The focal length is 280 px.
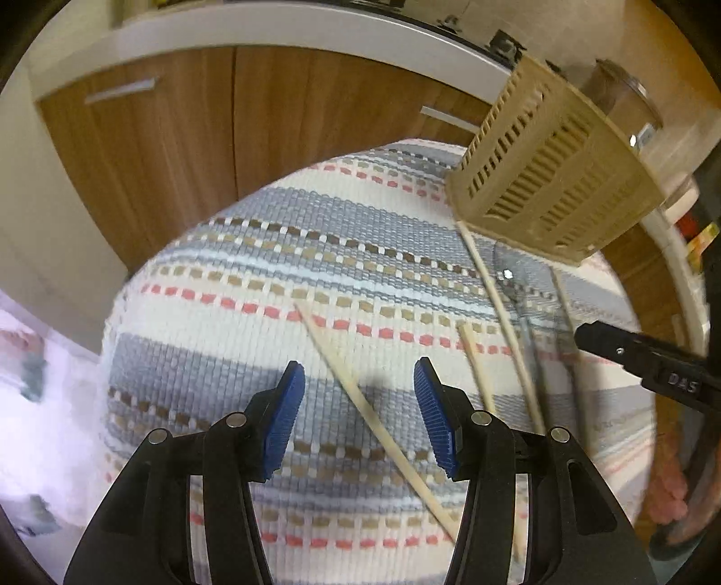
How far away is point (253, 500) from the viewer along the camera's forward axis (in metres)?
0.103

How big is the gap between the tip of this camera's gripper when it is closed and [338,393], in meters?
0.019

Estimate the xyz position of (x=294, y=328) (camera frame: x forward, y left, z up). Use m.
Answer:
(0.146, 0.035, -0.016)

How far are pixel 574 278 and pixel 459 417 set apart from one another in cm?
25.5

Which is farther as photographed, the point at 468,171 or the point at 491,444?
the point at 468,171

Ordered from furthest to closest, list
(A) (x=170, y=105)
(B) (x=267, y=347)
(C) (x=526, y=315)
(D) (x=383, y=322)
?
(A) (x=170, y=105) → (C) (x=526, y=315) → (D) (x=383, y=322) → (B) (x=267, y=347)

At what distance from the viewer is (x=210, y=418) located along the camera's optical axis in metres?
0.115

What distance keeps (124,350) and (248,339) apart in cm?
7.9

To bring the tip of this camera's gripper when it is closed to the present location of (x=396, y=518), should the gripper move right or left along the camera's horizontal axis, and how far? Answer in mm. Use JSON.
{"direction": "right", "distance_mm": 20}

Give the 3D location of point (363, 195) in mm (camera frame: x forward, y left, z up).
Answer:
(198, -3, 77)

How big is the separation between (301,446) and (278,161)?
36.5 centimetres

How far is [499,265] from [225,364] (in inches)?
8.07

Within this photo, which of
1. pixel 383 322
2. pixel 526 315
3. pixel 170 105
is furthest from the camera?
pixel 170 105

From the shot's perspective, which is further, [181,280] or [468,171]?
[468,171]

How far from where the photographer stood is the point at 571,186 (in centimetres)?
14.6

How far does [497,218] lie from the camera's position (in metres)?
0.196

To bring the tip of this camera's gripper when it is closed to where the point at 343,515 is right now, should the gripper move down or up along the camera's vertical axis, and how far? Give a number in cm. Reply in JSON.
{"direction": "down", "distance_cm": 7.7}

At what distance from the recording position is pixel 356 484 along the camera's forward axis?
0.390 feet

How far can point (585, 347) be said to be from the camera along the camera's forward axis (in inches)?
5.57

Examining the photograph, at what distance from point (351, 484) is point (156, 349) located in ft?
0.414

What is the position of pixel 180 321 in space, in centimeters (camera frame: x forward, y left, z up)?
(13.1, 10.0, -1.3)

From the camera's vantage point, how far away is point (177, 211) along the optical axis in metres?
0.413

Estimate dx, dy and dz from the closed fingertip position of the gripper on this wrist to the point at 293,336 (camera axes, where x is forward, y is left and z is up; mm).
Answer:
(14, 35, 14)

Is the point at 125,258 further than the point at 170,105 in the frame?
Yes

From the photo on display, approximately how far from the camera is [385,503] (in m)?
0.117

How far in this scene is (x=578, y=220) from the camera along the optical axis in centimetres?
17.5

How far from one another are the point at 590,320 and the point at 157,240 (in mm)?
752
